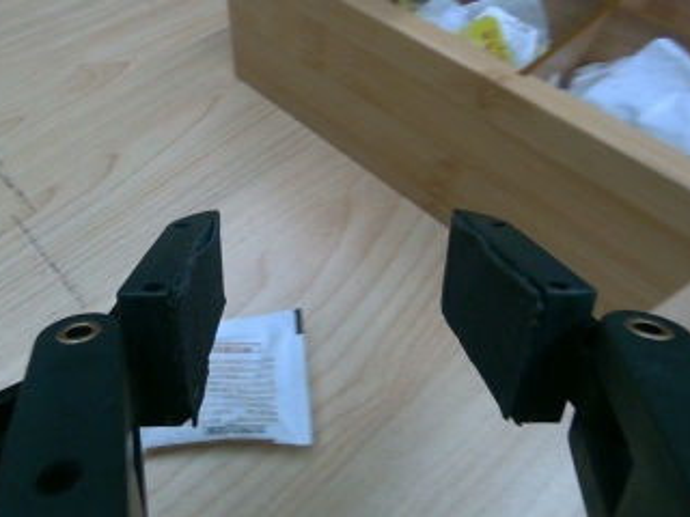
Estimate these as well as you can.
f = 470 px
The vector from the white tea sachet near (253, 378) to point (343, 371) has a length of 3 cm.
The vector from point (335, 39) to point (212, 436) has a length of 16 cm.
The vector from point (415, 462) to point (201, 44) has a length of 26 cm.
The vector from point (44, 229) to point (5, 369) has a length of 7 cm.
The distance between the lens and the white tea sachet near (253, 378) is 16 cm.
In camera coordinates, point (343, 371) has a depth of 18 cm.
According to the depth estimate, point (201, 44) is 28 cm from the camera.
